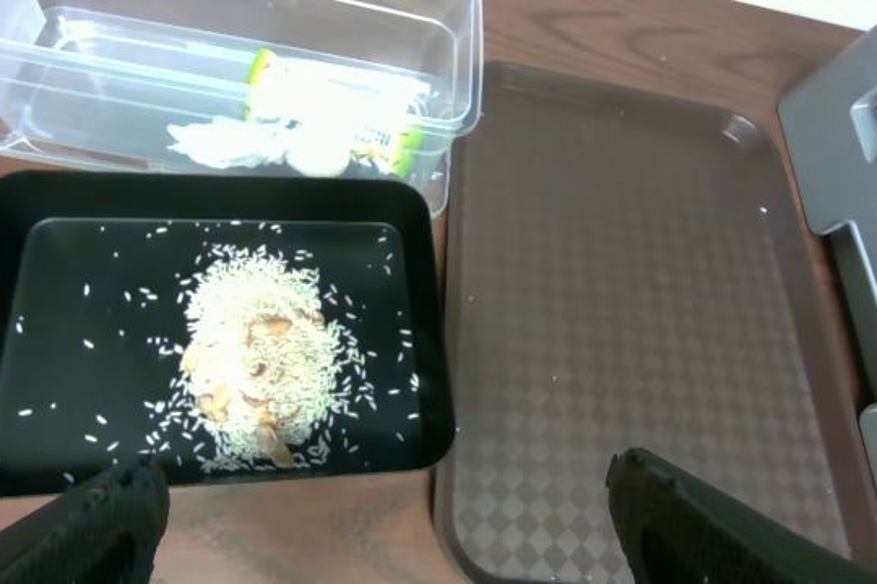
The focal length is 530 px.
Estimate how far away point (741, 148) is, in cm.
47.8
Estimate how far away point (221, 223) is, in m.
0.365
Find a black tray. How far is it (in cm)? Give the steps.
Position in the image: (64, 236)
Endpoints: (165, 178), (185, 484)
Apparent size = √((185 − 165)² + (484 − 178)²) = 307 px
Real size ≈ 18.9 cm
Depth = focal length × real size ÷ apparent size = 530 × 18.9 ÷ 307 = 32.6 cm
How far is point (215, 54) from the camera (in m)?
0.424
